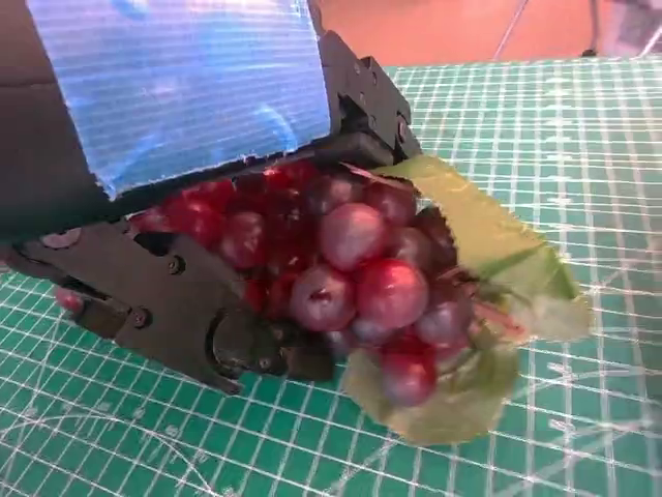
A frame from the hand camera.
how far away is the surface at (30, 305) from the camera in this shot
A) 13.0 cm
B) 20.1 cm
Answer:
B
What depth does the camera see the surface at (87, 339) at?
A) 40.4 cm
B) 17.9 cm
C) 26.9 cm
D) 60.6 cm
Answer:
B
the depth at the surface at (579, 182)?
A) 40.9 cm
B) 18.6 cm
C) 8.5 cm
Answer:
B
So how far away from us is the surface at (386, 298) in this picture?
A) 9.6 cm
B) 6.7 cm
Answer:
A
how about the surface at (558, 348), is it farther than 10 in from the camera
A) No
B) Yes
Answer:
A
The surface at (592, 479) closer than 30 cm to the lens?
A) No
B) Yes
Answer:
B
